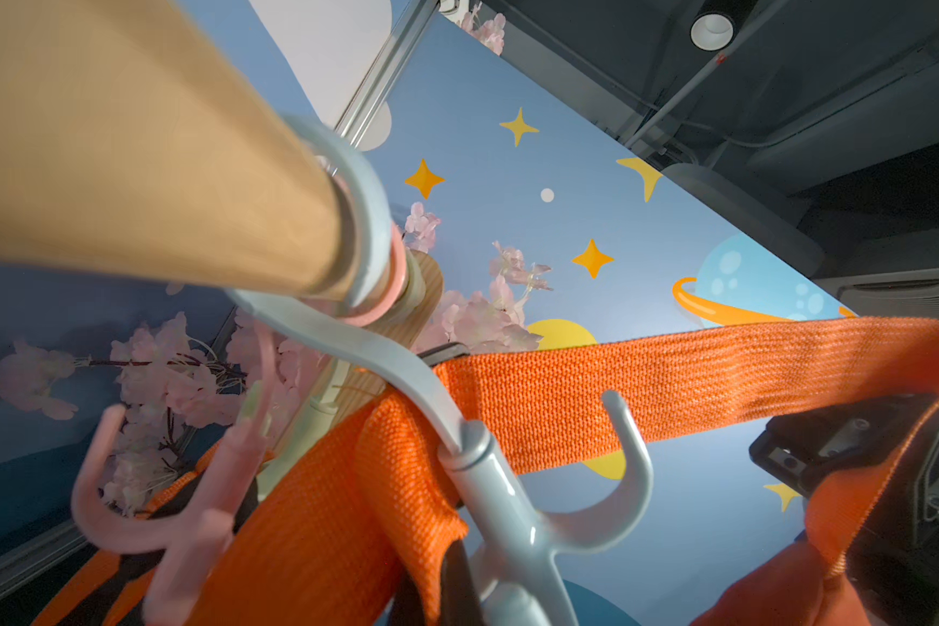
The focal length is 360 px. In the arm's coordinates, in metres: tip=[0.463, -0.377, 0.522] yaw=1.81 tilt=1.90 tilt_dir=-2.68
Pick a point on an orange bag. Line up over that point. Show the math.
Orange bag: at (380, 514)
Where the gripper would land: (433, 530)
Error right in the image ≈ -0.017 m
Error up in the image ≈ -0.013 m (measured in the arm's xy plane; from this camera angle, the point appears above the landing spot)
Image right, in the arm's axes = (cos(yaw), sin(yaw)) = (cos(1.81), sin(1.81)) = (-0.237, 0.972)
Image up, in the arm's axes = (-sin(yaw), cos(yaw)) = (-0.972, -0.237)
Move = error right × image right + error up × image up = -0.017 × (-0.237, 0.972) + (-0.013) × (-0.972, -0.237) = (0.017, -0.013) m
New position = tip + move = (0.463, -0.377) + (0.017, -0.013) = (0.480, -0.390) m
Length of the move = √(0.017² + (-0.013)²) = 0.021 m
Lined up before moving (within 0.02 m)? 0.021 ≥ 0.02, so no
